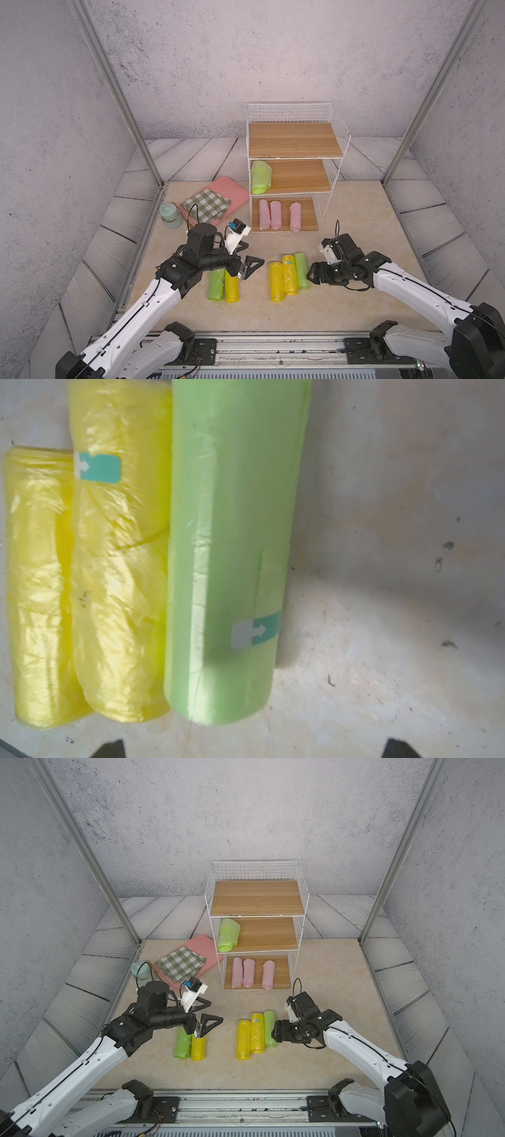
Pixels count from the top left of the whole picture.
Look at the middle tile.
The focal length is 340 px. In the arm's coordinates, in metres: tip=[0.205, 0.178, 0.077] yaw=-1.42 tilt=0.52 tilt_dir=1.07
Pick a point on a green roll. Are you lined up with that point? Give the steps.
Green roll: pixel (229, 531)
Spot straight below the gripper: (319, 653)
Gap right in the image: about -0.021 m
Gap up in the image: about 0.055 m
Image right, in the arm's axes = (cos(yaw), sin(yaw)) = (cos(-1.42), sin(-1.42)) = (0.150, -0.989)
Image up, in the arm's axes = (-sin(yaw), cos(yaw)) = (0.989, 0.150)
Move = gap right * image right + gap up * image up = -0.021 * (0.150, -0.989) + 0.055 * (0.989, 0.150) = (0.051, 0.029) m
Target = tip + move = (0.205, 0.178) + (0.051, 0.029) = (0.256, 0.207) m
Distance to move = sqrt(0.051^2 + 0.029^2) = 0.059 m
Lined up (within 0.02 m)? 0.059 >= 0.02, so no
